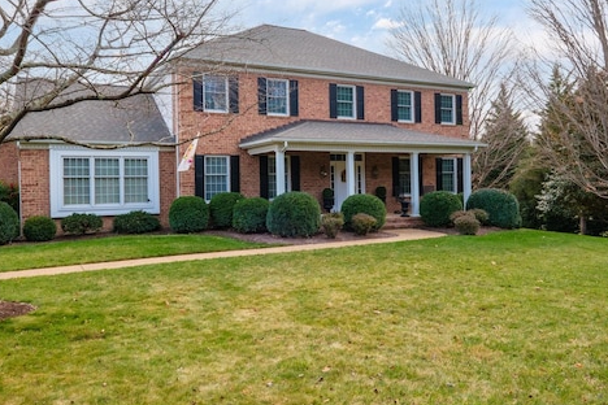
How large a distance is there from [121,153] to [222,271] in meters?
8.17

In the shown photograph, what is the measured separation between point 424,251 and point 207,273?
4.90m

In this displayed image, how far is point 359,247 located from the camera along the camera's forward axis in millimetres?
11452

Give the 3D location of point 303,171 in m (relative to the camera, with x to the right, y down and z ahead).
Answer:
(-0.03, -1.09, 17.28)

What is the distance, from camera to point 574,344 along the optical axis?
4750 millimetres

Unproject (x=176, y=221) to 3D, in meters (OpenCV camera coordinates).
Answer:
(-3.83, 0.56, 14.49)

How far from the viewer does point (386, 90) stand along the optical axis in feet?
61.5

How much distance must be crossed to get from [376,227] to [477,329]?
8.97m

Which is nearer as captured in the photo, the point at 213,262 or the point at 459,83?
the point at 213,262

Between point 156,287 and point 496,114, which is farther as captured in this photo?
point 496,114

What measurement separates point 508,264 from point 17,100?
8568mm

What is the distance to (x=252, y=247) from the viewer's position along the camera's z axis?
12.0 metres

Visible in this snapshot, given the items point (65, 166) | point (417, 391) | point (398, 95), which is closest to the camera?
point (417, 391)

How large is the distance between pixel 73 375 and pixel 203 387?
3.76ft

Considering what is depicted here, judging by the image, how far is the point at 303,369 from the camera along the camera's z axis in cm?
419

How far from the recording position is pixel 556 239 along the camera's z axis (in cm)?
1303

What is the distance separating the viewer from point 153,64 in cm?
527

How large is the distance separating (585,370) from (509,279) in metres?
3.75

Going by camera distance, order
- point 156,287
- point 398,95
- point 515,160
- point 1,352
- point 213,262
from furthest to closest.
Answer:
1. point 515,160
2. point 398,95
3. point 213,262
4. point 156,287
5. point 1,352

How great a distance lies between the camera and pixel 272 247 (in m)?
12.1

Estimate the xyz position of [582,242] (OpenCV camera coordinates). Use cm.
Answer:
(713, 101, 1267)

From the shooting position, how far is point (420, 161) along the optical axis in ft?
63.4

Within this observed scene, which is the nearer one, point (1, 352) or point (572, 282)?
point (1, 352)
